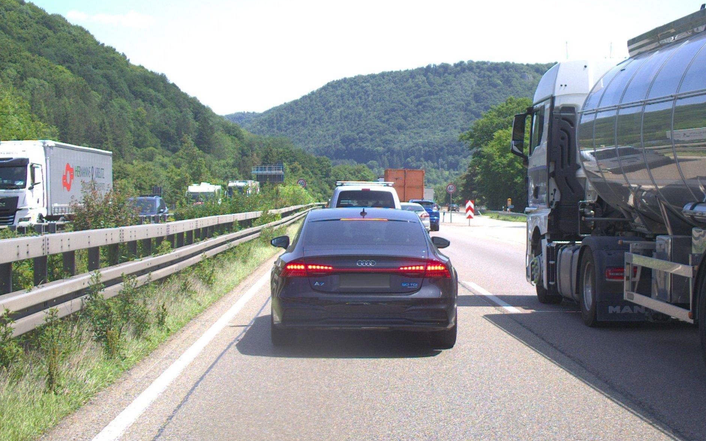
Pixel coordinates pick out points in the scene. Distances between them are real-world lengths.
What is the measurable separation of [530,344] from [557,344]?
0.94ft

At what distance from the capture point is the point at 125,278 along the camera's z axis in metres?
13.9

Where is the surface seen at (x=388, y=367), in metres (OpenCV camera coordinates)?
(0.33, 1.33, 11.63)

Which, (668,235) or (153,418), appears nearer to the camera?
(153,418)

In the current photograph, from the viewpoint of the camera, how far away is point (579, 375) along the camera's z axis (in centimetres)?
1130

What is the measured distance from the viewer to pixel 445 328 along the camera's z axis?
11.7m

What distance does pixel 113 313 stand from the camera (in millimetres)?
11829

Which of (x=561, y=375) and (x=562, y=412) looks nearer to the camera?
(x=562, y=412)

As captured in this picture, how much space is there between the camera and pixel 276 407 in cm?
939

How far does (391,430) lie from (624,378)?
331 cm

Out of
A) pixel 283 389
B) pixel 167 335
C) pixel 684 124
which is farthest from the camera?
pixel 167 335

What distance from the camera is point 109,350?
432 inches

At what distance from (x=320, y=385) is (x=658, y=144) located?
4.69 meters

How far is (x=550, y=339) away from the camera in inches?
562

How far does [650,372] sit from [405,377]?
2.28 m

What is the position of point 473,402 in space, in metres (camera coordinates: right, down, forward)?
(0.92, 1.38, 9.80)

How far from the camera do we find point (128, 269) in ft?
46.5

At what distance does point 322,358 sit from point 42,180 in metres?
37.6

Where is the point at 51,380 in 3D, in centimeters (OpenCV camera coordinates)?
(-217, 115, 925)

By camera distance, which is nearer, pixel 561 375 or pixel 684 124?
pixel 561 375

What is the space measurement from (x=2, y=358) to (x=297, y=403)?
223 centimetres

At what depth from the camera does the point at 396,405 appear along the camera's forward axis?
31.3 ft

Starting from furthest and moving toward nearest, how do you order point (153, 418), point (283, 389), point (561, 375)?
point (561, 375), point (283, 389), point (153, 418)
